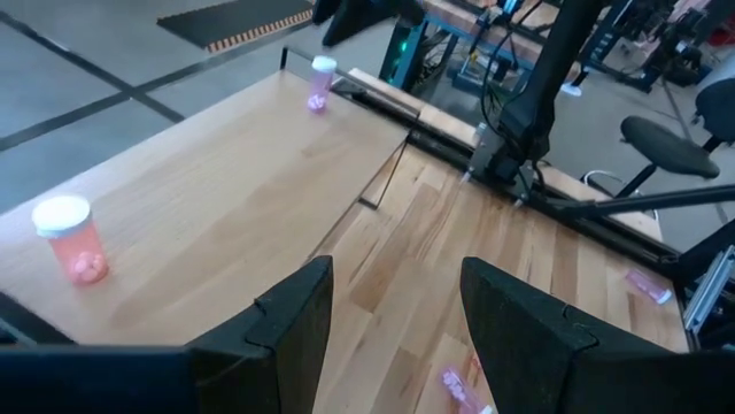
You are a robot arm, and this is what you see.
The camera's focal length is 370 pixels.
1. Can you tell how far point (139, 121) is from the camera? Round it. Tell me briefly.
Seen from the camera, point (139, 121) lies at a depth of 1.80 meters.
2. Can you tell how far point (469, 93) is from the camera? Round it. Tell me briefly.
Seen from the camera, point (469, 93) lies at a depth of 2.69 meters.
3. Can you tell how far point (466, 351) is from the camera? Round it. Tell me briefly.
Seen from the camera, point (466, 351) lies at a depth of 0.46 meters.
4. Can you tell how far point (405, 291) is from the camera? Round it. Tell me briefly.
Seen from the camera, point (405, 291) lies at a depth of 0.50 meters.
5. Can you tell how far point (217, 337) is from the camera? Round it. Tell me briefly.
Seen from the camera, point (217, 337) lies at a depth of 0.06 meters.
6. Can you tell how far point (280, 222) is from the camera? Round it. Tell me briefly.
Seen from the camera, point (280, 222) lies at a depth of 0.33 meters.
